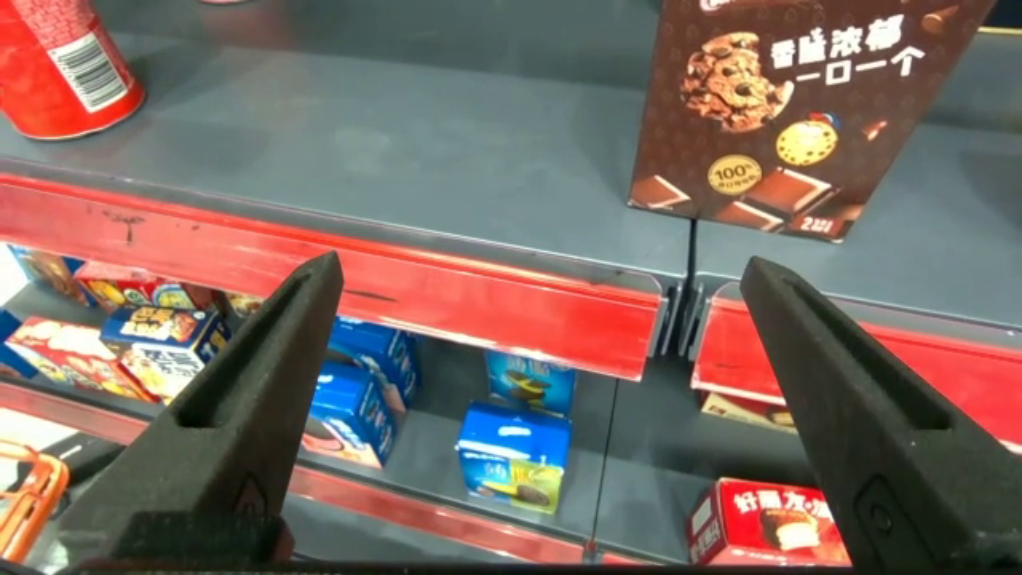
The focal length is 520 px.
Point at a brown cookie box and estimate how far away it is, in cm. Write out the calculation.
Location: (792, 111)
Endpoints: (650, 81), (917, 122)
Apparent span = √((917 - 650)² + (122 - 81)²) = 270 px
True span ≈ 8.8 cm
Distance from the camera = focal length × true span / apparent span = 520 × 8.8 / 270 = 16.9 cm
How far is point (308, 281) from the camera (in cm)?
10.6
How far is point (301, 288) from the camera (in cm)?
10.4
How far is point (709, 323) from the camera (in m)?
0.21
